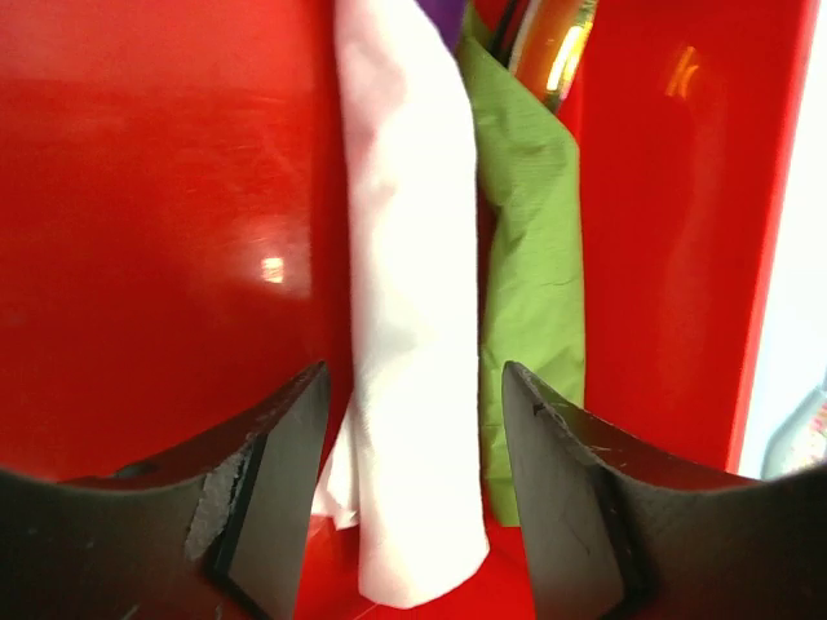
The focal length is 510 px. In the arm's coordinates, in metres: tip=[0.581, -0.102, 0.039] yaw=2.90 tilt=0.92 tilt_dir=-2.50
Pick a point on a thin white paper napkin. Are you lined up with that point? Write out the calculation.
Thin white paper napkin: pixel (401, 477)
Spot straight below the gripper: (409, 372)
Gap right in the picture ≈ -0.003 m
Gap up in the picture ≈ -0.035 m
Picture right, in the arm's axes = (cos(yaw), sin(yaw)) = (cos(2.90), sin(2.90)) = (-0.971, 0.239)
Picture up, in the arm's axes = (-sin(yaw), cos(yaw)) = (-0.239, -0.971)
Move = gap right × picture right + gap up × picture up = -0.003 × (-0.971, 0.239) + (-0.035) × (-0.239, -0.971) = (0.011, 0.033) m
Goal = tip + move = (0.581, -0.102) + (0.011, 0.033) = (0.592, -0.069) m
Length of the move = √(0.011² + 0.033²) = 0.035 m
Lined up (within 0.02 m)? 0.035 ≥ 0.02, so no
